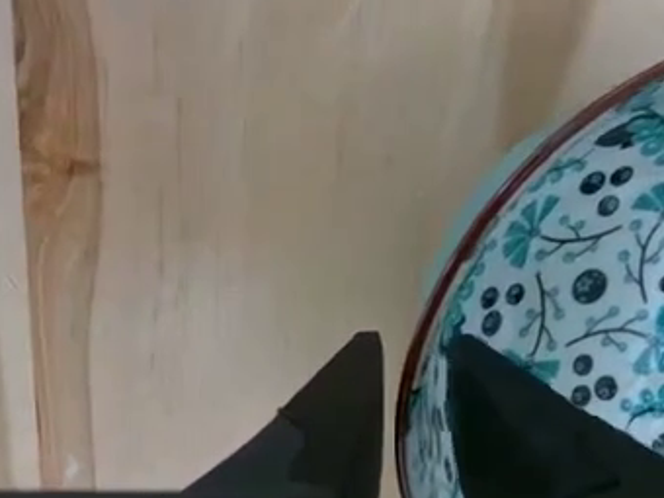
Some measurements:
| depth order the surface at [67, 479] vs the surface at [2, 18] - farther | The surface at [67, 479]. |
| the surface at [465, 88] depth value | 145mm. |
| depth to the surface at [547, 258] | 135mm. |
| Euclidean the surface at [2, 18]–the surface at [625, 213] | 134mm. |
